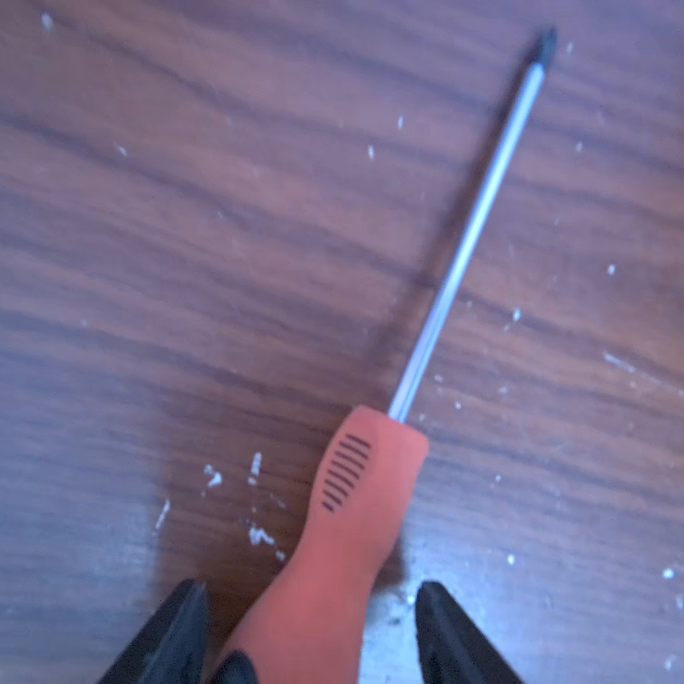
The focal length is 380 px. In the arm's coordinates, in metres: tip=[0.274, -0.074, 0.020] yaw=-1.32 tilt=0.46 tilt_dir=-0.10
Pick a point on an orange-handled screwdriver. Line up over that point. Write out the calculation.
Orange-handled screwdriver: at (351, 508)
Where the gripper would land: (306, 586)
Offset right in the picture: about 0.006 m
Offset up in the picture: about 0.024 m
Picture right, in the arm's axes = (cos(yaw), sin(yaw)) = (cos(-1.32), sin(-1.32)) = (0.248, -0.969)
Picture up, in the arm's axes = (-sin(yaw), cos(yaw)) = (0.969, 0.248)
Move = offset right * picture right + offset up * picture up = 0.006 * (0.248, -0.969) + 0.024 * (0.969, 0.248) = (0.025, 0.000) m
Target = tip + move = (0.274, -0.074) + (0.025, 0.000) = (0.299, -0.074) m
Length of the move = sqrt(0.025^2 + 0.000^2) = 0.025 m
Lined up to begin with (within 0.02 m)? 0.025 >= 0.02, so no
